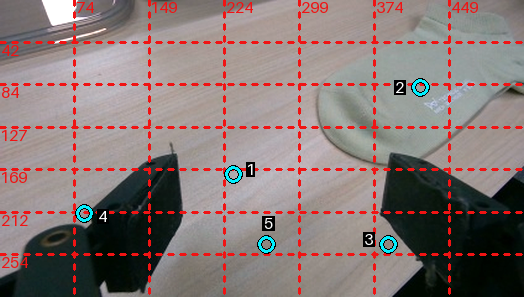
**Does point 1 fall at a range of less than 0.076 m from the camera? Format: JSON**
{"estimate": false}

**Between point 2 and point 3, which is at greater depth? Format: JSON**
{"estimate": "point 2"}

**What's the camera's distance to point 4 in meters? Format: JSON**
{"estimate_m": 0.117}

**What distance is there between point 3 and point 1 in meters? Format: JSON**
{"estimate_m": 0.083}

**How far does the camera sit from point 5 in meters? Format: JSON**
{"estimate_m": 0.121}

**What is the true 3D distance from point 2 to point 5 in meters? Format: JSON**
{"estimate_m": 0.160}

